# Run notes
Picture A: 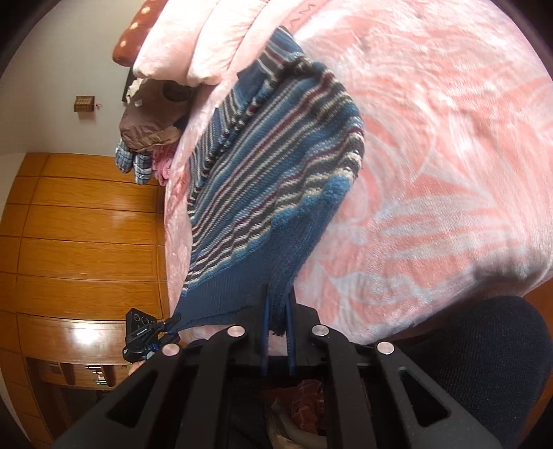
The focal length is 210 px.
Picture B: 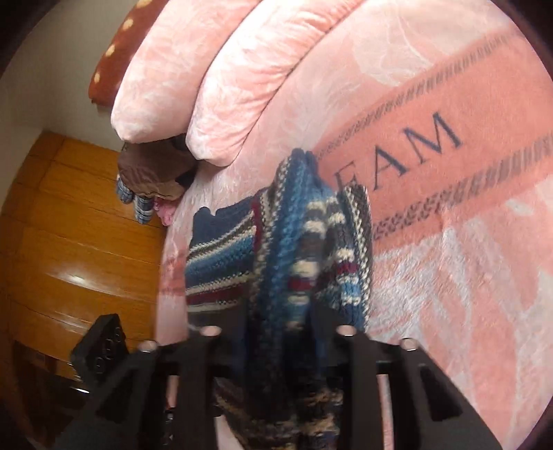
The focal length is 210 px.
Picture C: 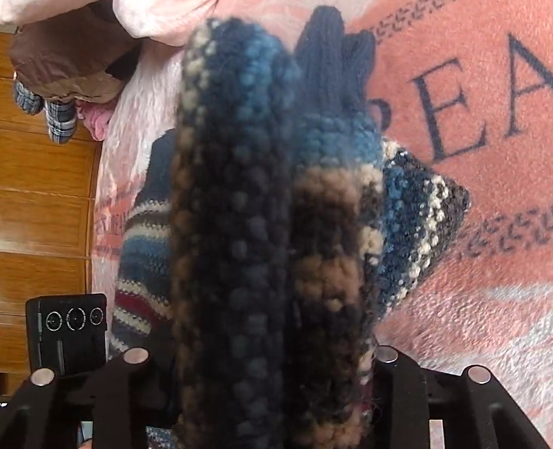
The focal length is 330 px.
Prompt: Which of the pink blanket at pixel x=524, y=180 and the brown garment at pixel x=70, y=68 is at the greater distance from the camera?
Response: brown garment

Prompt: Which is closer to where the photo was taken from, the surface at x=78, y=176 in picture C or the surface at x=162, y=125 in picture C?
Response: surface at x=162, y=125 in picture C

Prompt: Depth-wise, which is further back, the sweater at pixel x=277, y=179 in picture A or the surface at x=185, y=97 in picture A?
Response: surface at x=185, y=97 in picture A

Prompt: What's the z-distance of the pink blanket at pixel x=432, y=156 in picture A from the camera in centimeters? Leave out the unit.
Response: 13.2

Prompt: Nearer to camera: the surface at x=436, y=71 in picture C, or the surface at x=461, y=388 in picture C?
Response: surface at x=461, y=388 in picture C

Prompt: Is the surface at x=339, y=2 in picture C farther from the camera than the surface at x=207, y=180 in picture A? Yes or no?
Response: No

